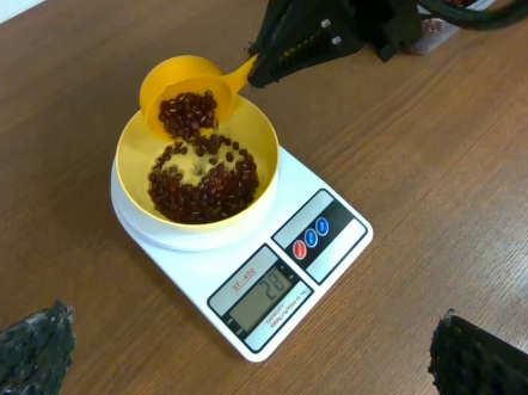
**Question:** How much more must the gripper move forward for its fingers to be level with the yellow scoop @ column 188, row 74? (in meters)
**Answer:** 0.189 m.

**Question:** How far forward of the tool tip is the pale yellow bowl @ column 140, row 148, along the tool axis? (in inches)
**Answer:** 8.8 in.

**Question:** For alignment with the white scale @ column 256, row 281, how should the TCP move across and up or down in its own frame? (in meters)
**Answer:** Left 0.002 m and down 0.124 m.

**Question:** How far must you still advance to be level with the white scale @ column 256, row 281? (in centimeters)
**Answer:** 17.7 cm.

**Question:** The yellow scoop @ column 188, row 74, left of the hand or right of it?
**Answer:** Left.

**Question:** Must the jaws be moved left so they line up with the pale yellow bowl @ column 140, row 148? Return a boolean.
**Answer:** True

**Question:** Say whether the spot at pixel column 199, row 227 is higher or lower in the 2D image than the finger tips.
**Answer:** Higher.

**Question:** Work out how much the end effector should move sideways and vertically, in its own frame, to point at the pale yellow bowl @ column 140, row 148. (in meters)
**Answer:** Left 0.094 m and down 0.030 m.

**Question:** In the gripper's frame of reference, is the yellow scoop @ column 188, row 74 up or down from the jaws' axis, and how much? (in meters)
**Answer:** Up 0.033 m.

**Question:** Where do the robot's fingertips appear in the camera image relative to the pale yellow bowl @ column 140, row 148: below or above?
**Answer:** Below.

